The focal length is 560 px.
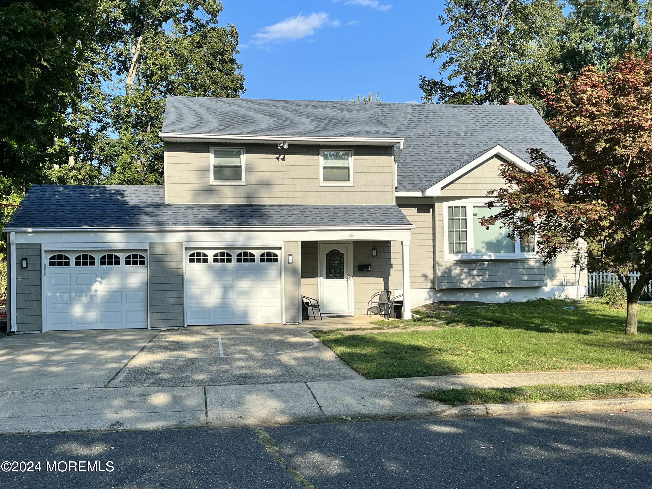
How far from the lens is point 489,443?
19.3 feet

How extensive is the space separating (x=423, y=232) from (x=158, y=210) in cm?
844

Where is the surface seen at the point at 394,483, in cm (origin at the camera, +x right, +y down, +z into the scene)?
(59, 204, 480)

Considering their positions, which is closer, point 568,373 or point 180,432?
point 180,432

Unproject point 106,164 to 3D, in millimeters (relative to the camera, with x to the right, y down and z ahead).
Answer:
(-11759, -4300, 30094)

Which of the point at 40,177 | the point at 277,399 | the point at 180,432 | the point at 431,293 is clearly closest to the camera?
the point at 180,432

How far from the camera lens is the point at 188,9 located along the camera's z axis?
35.6 metres

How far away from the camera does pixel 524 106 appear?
24375mm

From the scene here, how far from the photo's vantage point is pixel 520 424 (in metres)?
6.61

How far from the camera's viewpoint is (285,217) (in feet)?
52.9

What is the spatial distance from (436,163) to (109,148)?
17.4 metres

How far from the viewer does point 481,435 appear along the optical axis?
6.17 m

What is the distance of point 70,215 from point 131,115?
49.4 ft

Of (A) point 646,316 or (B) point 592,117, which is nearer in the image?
(B) point 592,117

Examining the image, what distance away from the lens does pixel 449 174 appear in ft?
58.6

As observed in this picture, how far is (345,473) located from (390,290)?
44.0 feet

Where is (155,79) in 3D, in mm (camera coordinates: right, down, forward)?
(-8925, -8652, 29422)

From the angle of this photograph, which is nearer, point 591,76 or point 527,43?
point 591,76

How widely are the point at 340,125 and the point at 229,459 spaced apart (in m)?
14.8

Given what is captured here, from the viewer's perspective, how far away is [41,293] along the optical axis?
47.8ft

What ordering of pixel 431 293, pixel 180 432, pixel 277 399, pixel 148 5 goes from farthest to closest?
pixel 148 5 > pixel 431 293 > pixel 277 399 > pixel 180 432

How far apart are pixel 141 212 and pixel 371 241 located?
702cm

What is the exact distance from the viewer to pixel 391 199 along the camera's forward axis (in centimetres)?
1781
